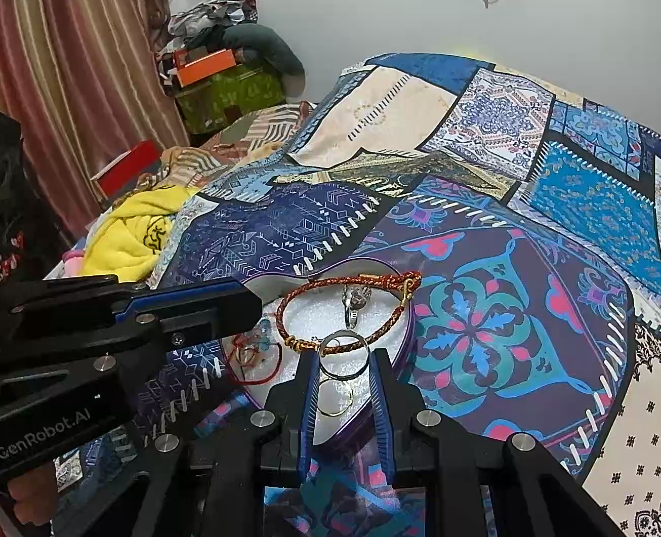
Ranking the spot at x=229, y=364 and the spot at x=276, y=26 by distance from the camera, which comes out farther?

The spot at x=276, y=26 is further.

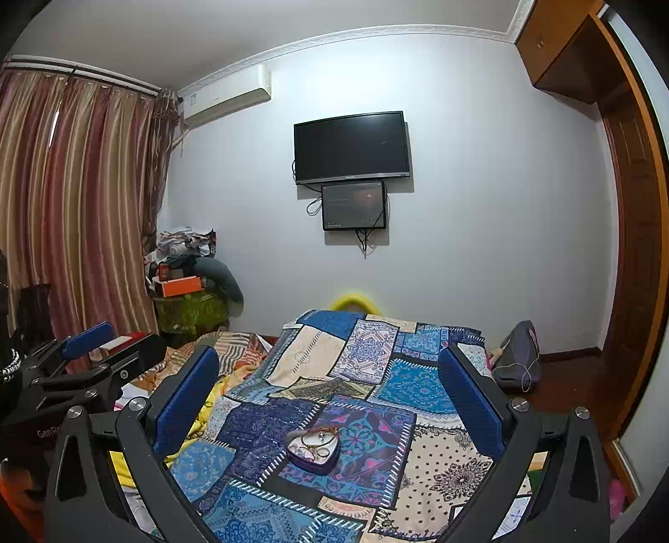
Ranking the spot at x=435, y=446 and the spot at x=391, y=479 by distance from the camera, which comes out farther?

The spot at x=435, y=446 is further.

